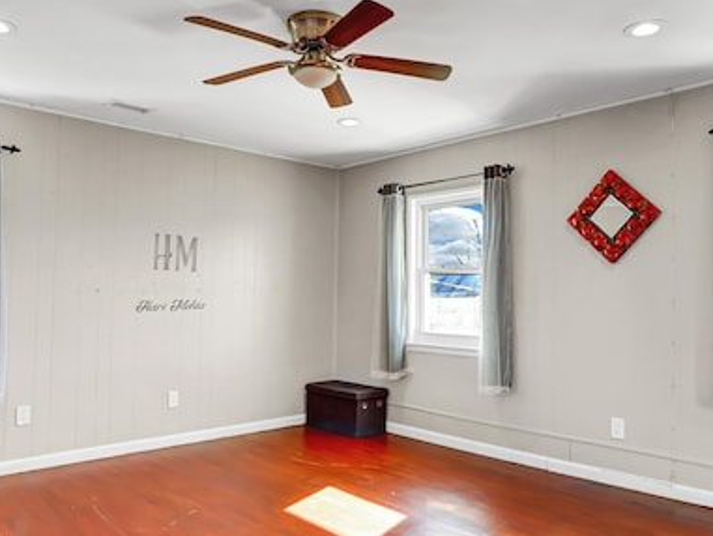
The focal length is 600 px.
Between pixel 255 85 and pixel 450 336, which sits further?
pixel 450 336

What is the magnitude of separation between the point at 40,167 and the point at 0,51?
3.68 ft

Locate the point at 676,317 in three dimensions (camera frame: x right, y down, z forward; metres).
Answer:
(2.01, 0.31, 3.66)

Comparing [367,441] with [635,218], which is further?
[367,441]

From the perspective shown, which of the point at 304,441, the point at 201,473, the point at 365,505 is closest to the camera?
the point at 365,505

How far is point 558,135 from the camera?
4364mm

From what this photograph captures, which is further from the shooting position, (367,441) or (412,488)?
(367,441)

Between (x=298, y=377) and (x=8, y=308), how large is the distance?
2.54 meters

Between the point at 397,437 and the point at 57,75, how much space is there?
3.72 metres

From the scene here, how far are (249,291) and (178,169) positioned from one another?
1211 millimetres

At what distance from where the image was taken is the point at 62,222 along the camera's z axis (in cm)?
449

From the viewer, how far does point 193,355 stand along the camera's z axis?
16.7 ft

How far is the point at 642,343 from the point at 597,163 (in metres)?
1.26

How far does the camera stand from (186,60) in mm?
3503

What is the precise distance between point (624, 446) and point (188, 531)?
276 cm

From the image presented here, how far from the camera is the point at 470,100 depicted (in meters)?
4.06

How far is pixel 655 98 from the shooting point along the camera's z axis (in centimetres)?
386

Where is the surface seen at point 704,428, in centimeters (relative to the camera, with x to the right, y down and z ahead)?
(210, 97, 348)

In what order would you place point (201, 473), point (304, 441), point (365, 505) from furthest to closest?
point (304, 441) > point (201, 473) > point (365, 505)

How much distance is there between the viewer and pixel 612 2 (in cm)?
273

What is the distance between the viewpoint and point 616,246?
3957mm

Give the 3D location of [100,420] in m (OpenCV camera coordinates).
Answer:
(-1.94, 1.16, 4.58)

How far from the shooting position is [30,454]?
4.26 meters
